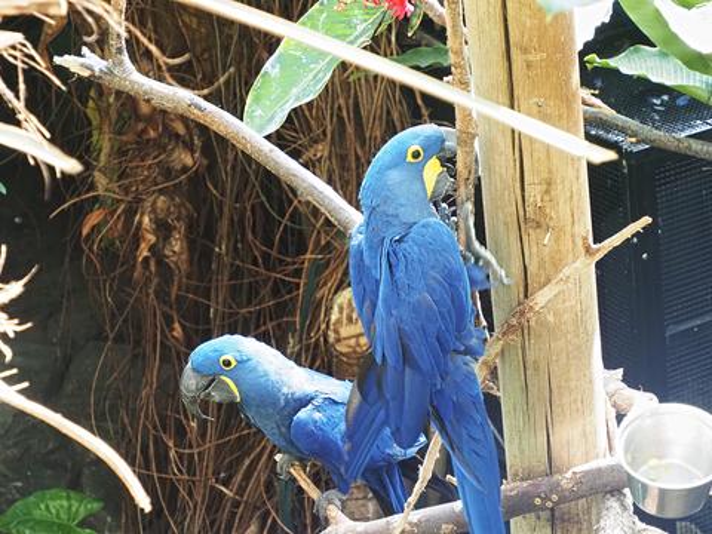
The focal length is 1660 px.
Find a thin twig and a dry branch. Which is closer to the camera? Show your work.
Thin twig: pixel (549, 294), depth ≈ 224.2 cm
Dry branch: pixel (218, 125), depth ≈ 252.7 cm
Depths: 224.2 < 252.7
Answer: thin twig
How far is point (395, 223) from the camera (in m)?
2.358
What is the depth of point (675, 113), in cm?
326.7
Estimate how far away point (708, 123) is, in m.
3.183
